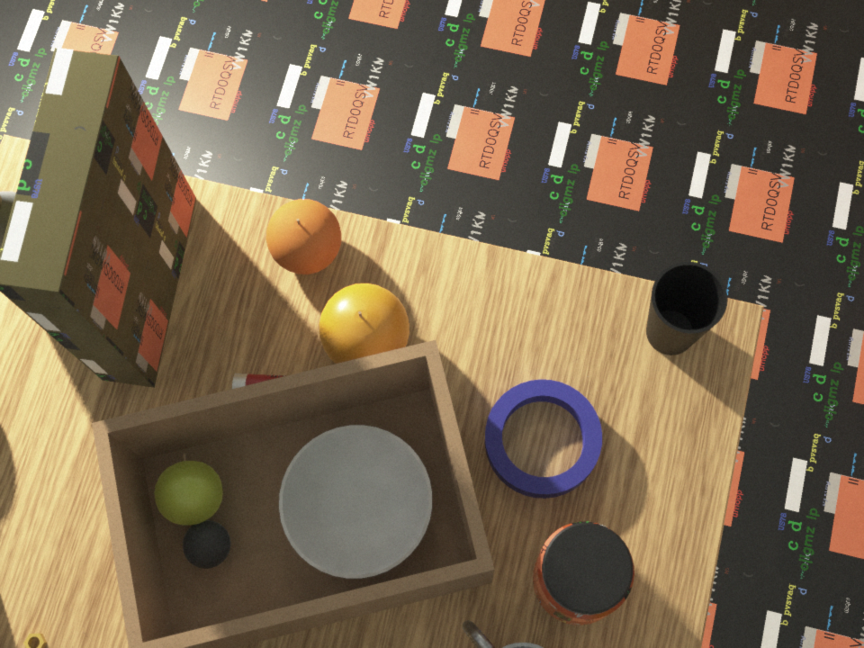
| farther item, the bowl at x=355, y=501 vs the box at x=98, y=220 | The bowl |
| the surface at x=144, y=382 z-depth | 1153 mm |
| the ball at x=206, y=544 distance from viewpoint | 1077 mm |
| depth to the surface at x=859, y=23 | 2014 mm |
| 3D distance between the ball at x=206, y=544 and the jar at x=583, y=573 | 332 mm |
